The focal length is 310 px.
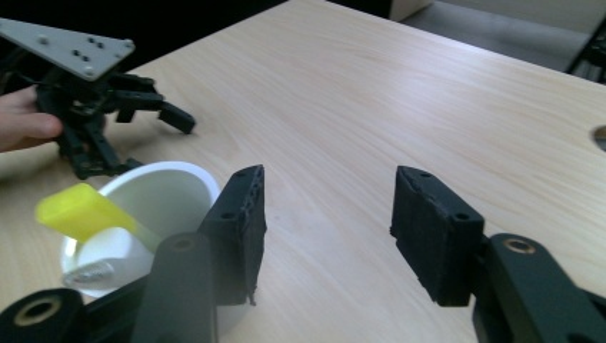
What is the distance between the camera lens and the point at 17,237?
289mm

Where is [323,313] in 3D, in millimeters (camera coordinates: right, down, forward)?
(15, 99, 216)

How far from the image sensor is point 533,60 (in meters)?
1.547

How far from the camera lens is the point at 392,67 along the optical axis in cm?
41.4

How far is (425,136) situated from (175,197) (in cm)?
24.6

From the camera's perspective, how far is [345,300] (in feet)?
0.722

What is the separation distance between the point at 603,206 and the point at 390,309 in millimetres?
195

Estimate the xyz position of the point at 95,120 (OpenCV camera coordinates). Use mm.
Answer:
(-192, -46, 286)

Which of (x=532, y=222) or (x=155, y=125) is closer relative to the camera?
(x=532, y=222)

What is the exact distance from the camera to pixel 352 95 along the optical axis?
0.382 m

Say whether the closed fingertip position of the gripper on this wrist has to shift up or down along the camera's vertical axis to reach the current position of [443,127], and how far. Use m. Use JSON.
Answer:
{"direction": "up", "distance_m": 0.052}

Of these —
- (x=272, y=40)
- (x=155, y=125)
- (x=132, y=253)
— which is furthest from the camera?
(x=272, y=40)

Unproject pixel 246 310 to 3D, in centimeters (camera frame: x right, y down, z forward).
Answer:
(-4.0, 10.1, 22.3)

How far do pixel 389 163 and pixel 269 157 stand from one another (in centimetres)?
12.1

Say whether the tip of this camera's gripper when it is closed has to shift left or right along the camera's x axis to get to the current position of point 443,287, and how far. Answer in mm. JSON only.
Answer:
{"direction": "right", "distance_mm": 26}

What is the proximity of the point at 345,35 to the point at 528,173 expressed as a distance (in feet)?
1.096

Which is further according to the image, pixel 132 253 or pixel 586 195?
pixel 586 195

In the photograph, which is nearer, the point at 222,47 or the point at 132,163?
the point at 132,163

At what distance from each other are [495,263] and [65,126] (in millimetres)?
327

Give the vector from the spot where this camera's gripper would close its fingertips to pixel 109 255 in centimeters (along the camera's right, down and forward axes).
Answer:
(-9.7, 3.2, 2.9)

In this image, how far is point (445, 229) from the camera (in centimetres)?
7.2

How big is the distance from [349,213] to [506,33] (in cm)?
201.2

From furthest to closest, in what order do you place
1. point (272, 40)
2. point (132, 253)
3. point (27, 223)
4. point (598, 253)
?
point (272, 40), point (27, 223), point (598, 253), point (132, 253)

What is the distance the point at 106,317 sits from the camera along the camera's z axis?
6.0 centimetres

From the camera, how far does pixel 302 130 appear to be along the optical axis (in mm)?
348

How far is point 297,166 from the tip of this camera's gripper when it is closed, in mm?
201

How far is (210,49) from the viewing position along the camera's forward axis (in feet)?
1.672
